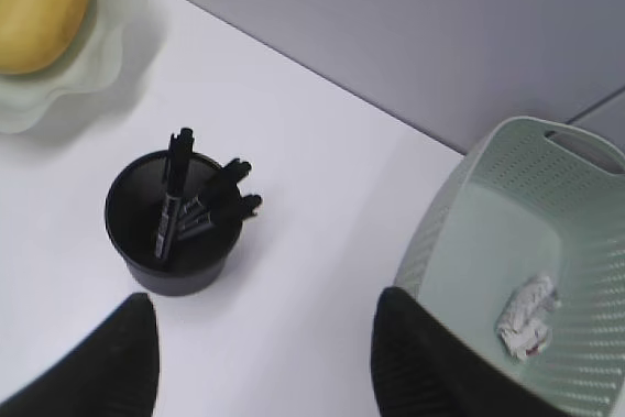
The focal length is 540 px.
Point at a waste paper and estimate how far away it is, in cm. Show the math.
Location: (526, 310)
Edge pixels: (509, 354), (552, 280)
Span in pixels = √((552 - 509)² + (354 - 280)²) = 86 px
Real span ≈ 7.0 cm
Depth = focal length · real span / span in pixels = 540 · 7.0 / 86 = 44.0 cm
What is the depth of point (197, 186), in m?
0.36
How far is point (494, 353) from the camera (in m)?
0.44
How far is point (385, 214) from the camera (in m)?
0.45
